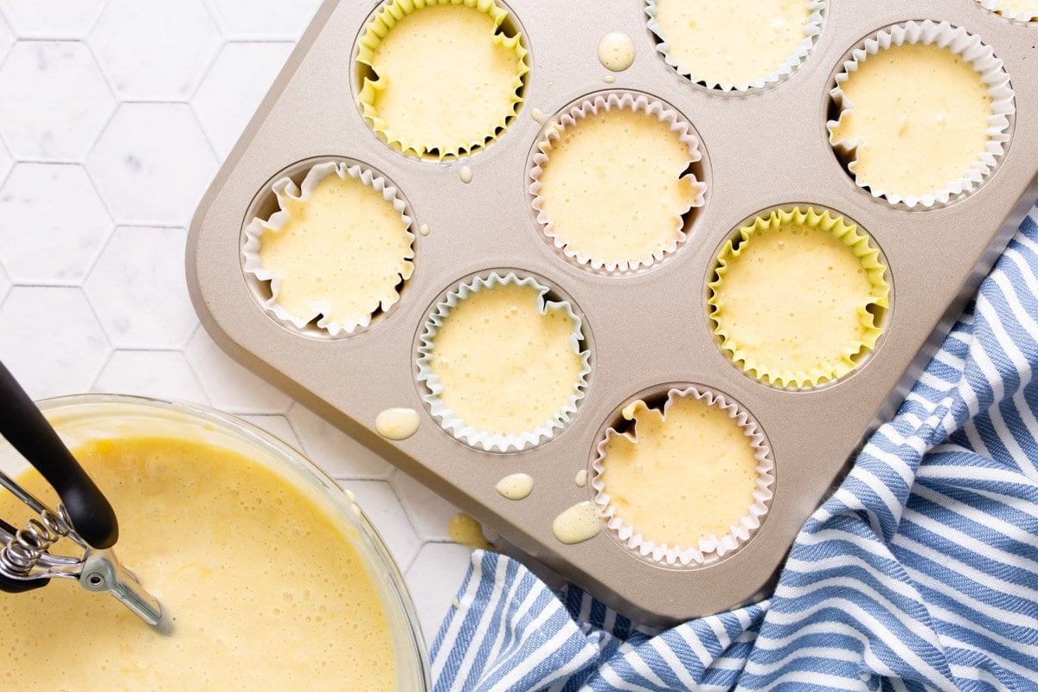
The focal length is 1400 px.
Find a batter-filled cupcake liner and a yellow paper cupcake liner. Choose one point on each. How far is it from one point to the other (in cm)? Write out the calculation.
Batter-filled cupcake liner: at (982, 69), depth ≈ 53.2 cm
Yellow paper cupcake liner: at (862, 306), depth ≈ 53.2 cm
Difference across the image ≈ 10.0 cm
Depth difference = 53.2 - 53.2 = 0.0 cm
Total distance = sqrt(difference across the image^2 + depth difference^2) = sqrt(10.0^2 + 0.0^2) = 10.0 cm
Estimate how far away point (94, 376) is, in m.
0.56
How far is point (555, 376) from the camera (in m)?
0.54
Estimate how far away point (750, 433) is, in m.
0.53
